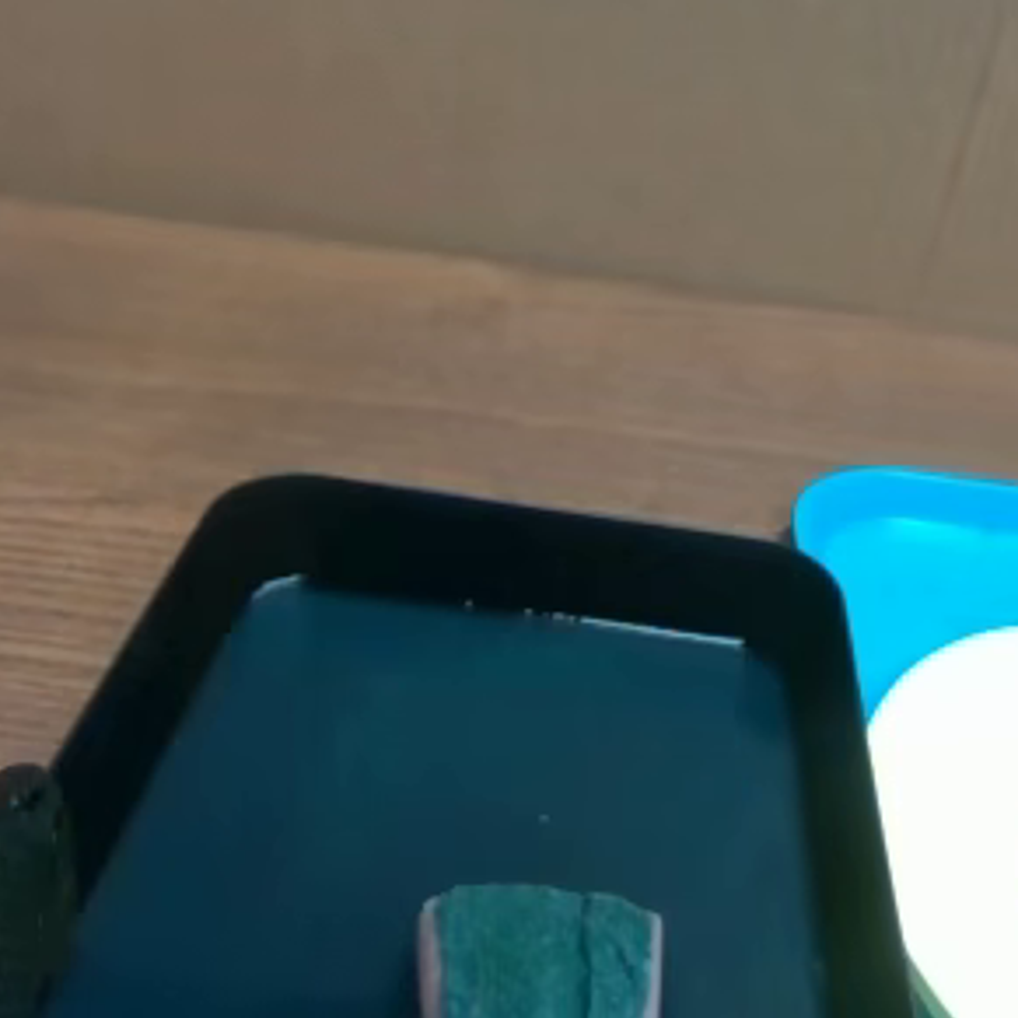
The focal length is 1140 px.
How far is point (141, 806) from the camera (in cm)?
28.0
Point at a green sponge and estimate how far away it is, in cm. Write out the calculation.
Position in the image: (540, 960)
Endpoints: (421, 969), (659, 969)
Size in the image = 659 − 421 = 238 px
Physical size ≈ 4.9 cm
Depth = focal length × physical size ÷ size in the image = 1140 × 4.9 ÷ 238 = 23.5 cm
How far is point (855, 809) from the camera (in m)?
0.280
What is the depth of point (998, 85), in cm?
56.5
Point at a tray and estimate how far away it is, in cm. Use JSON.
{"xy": [960, 557], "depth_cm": 43.0}
